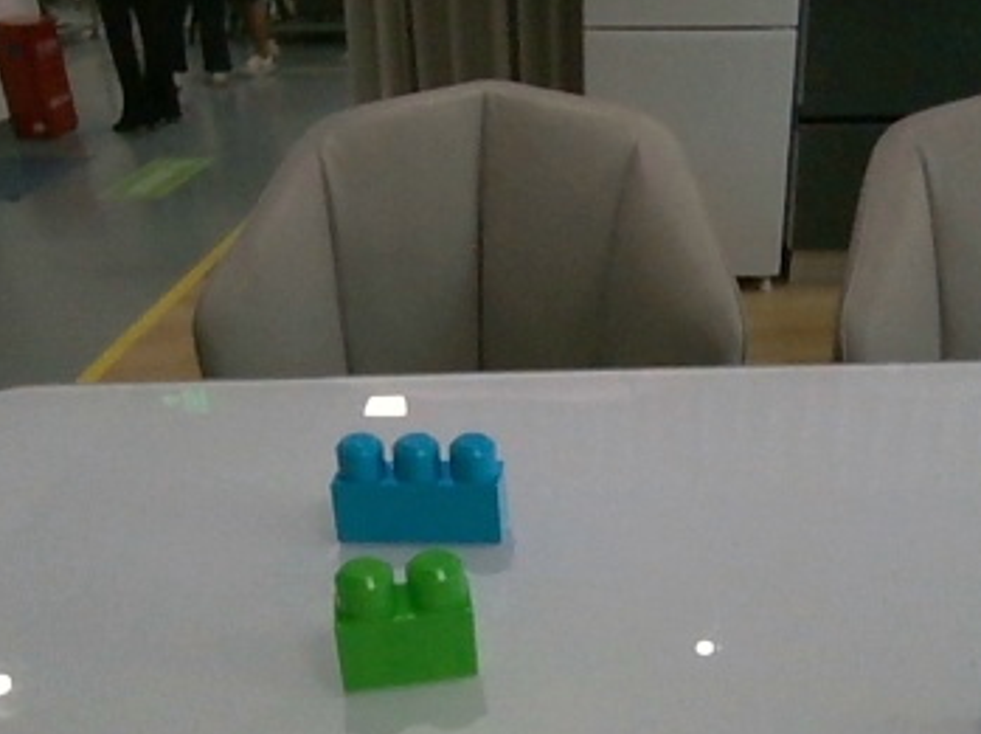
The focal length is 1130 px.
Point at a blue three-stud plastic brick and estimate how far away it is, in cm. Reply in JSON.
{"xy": [420, 501], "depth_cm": 63.2}
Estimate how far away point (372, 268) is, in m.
1.024
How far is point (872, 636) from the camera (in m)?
0.564
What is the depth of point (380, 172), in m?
1.006
